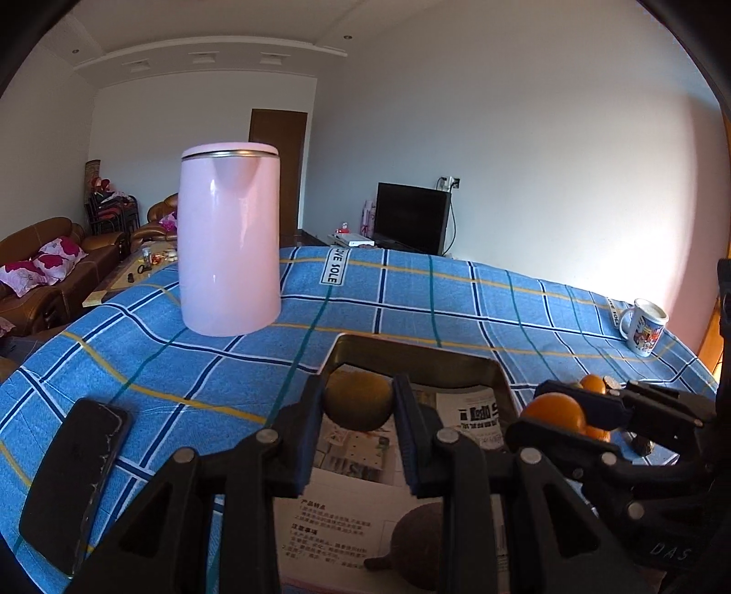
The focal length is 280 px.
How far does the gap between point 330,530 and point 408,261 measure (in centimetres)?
41.0

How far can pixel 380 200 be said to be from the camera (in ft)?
6.855

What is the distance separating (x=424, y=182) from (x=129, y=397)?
211.1cm

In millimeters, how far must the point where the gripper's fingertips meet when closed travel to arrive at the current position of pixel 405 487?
91

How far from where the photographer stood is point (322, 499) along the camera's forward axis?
14.5cm

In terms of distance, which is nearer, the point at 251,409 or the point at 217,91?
the point at 251,409

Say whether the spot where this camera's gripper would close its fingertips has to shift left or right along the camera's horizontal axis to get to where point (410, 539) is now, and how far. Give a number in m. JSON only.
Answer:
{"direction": "right", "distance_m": 0.024}

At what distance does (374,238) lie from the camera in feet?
7.386

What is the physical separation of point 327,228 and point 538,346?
11.248 feet

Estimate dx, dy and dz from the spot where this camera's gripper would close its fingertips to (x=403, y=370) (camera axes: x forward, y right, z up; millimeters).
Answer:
(123, 42, -19)

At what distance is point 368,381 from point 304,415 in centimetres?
3.1

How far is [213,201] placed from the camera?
23.8 centimetres

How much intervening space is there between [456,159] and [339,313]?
5.604ft

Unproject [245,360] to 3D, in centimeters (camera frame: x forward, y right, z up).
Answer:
(26.0, -11.2, -4.8)

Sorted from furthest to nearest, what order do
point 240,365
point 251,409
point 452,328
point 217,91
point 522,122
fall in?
point 217,91, point 522,122, point 452,328, point 240,365, point 251,409

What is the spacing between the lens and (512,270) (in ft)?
4.530

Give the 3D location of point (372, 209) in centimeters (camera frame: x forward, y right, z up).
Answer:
(233.2, 13.0, 90.0)

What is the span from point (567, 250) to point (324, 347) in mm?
1359

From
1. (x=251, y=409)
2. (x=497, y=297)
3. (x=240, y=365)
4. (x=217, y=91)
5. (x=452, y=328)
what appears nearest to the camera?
(x=251, y=409)

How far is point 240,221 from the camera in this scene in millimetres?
262

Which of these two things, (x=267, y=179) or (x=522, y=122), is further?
(x=522, y=122)

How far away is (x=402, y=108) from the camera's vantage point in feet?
6.232

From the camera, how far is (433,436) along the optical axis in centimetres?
7.8

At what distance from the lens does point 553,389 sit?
0.117 m

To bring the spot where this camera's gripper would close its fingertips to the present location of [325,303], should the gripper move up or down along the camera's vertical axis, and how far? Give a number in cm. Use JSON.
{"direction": "up", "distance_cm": 4.8}

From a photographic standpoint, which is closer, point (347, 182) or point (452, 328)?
point (452, 328)

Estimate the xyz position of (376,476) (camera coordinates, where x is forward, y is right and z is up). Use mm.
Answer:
(165, 13, -110)
